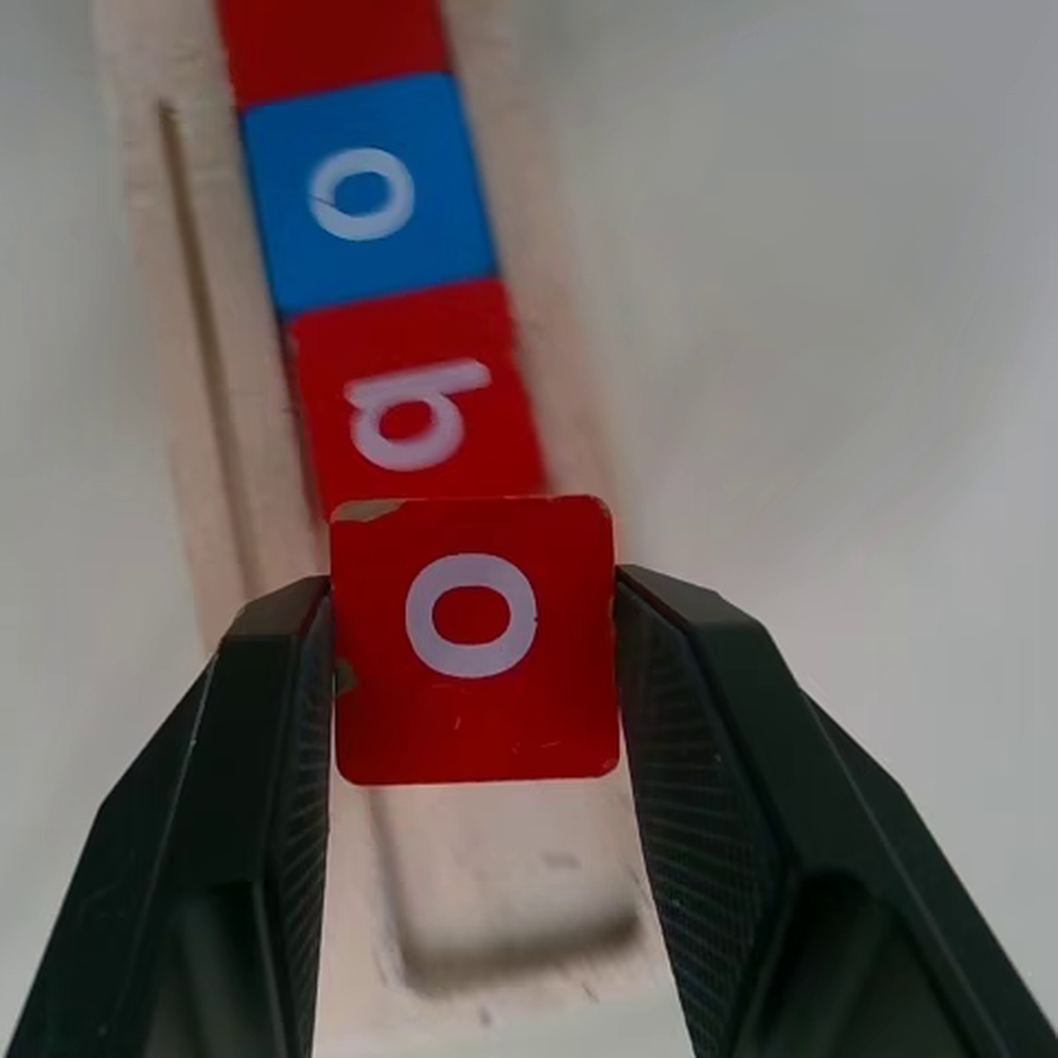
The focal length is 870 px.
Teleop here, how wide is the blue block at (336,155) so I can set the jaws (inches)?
1.3 inches.
